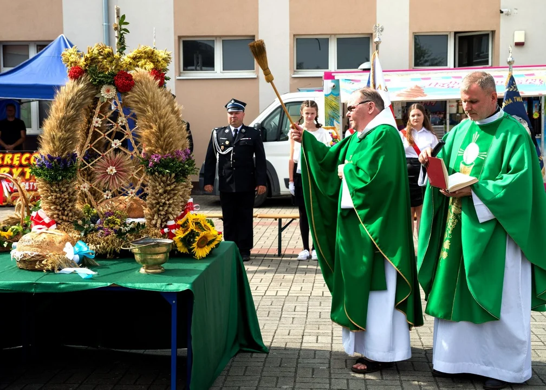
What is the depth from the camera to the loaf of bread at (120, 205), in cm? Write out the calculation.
Edge pixels: (98, 205), (145, 208)
Actual span parallel to the image plane ≈ 30.5 cm
Apparent span = √((145 - 98)² + (208 - 205)²) = 47 px
Focal length ≈ 700 px
Distance from the camera = focal length × actual span / apparent span = 700 × 30.5 / 47 = 454.3 cm
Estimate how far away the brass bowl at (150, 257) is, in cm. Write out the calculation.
Edge pixels: (121, 247), (172, 246)
Actual span parallel to the image plane ≈ 28.5 cm
Apparent span = √((172 - 121)² + (247 - 246)²) = 51 px
Distance from the camera = focal length × actual span / apparent span = 700 × 28.5 / 51 = 391.2 cm
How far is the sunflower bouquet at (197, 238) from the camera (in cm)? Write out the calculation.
Edge pixels: (180, 219), (209, 253)
Actual span parallel to the image plane ≈ 28.1 cm
Apparent span = √((209 - 180)² + (253 - 219)²) = 45 px
Distance from the camera = focal length × actual span / apparent span = 700 × 28.1 / 45 = 437.1 cm
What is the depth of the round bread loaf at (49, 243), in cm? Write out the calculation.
Edge pixels: (17, 242), (76, 242)
Actual span parallel to the image plane ≈ 34.4 cm
Apparent span = 76 - 17 = 59 px
Distance from the camera = focal length × actual span / apparent span = 700 × 34.4 / 59 = 408.1 cm
